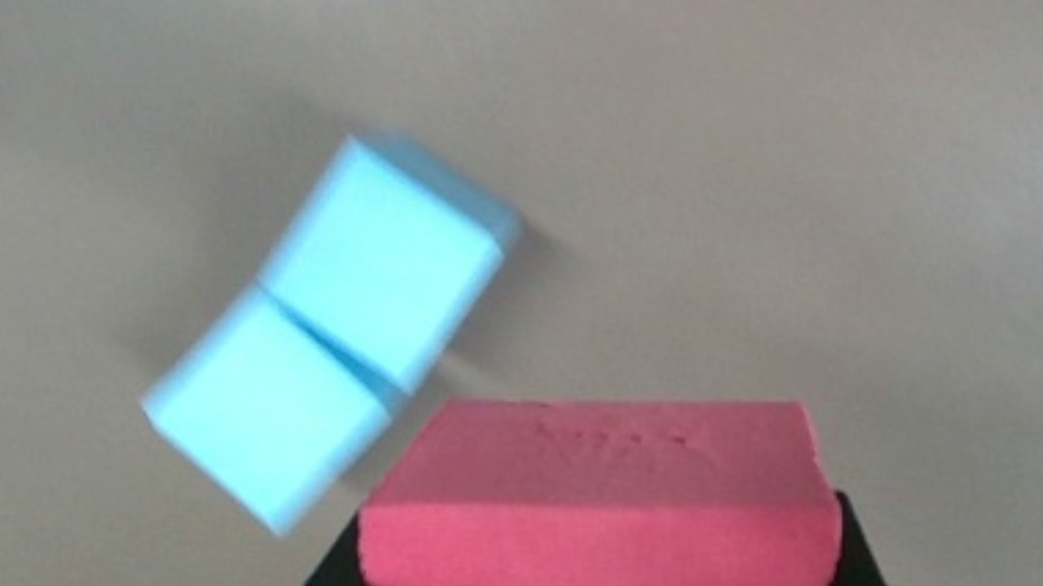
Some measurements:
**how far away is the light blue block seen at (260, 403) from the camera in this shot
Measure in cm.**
36.5cm or so.

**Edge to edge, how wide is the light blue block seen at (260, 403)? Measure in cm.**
6.5cm or so.

